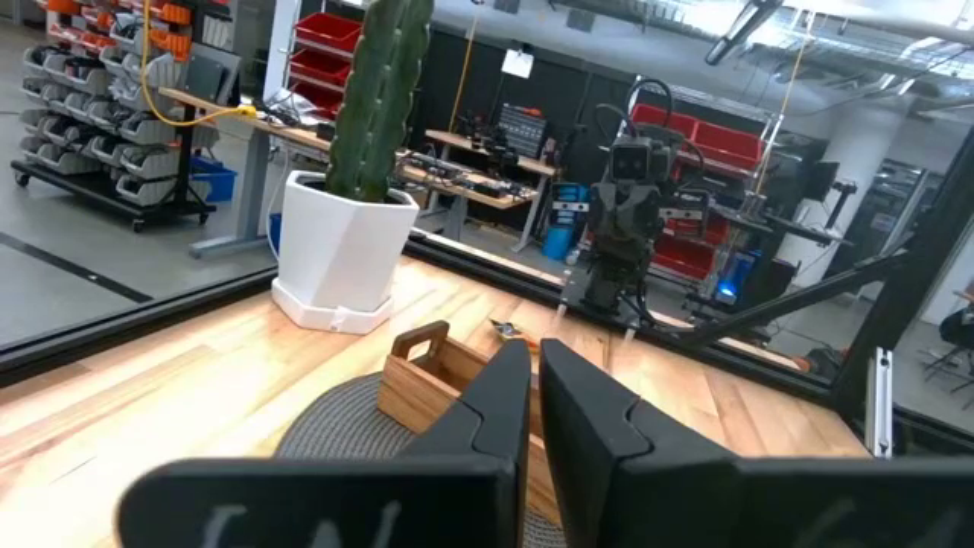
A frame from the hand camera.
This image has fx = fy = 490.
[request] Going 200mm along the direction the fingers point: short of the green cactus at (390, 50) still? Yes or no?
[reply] yes
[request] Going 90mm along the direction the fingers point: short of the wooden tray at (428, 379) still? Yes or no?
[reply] yes
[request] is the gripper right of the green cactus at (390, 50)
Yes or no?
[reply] yes
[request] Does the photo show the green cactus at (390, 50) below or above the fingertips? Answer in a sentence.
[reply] The green cactus at (390, 50) appears above the fingertips in the photo.
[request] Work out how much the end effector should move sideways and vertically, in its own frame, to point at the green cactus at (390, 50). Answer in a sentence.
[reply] In the end effector's frame, pointing the fingers straight at the green cactus at (390, 50) calls for a shift of 102mm left and 97mm up.
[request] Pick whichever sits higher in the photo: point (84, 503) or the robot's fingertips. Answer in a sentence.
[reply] In the photo, the robot's fingertips appear higher than point (84, 503).
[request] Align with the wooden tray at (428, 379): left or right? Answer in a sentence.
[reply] For alignment with the wooden tray at (428, 379), the direction of travel is left.
